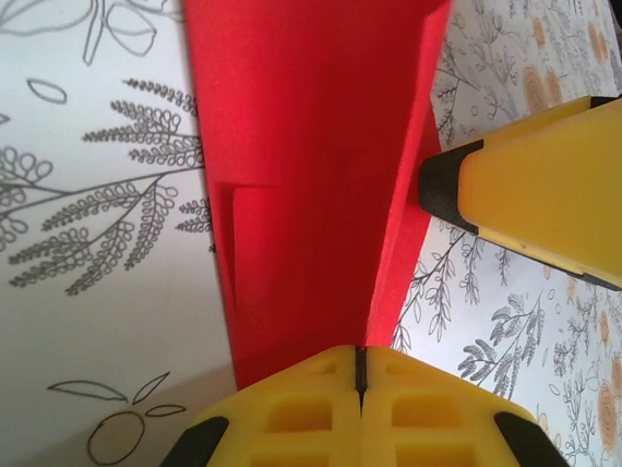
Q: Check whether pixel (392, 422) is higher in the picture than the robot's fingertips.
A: No.
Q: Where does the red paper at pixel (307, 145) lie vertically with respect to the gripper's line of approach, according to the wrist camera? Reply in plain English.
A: That's 42 mm up, gripper frame.
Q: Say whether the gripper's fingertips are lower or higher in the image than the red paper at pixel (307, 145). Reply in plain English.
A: The gripper's fingertips are lower in the image.
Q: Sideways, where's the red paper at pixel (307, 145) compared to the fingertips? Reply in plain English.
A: Roughly 13 mm to the left.
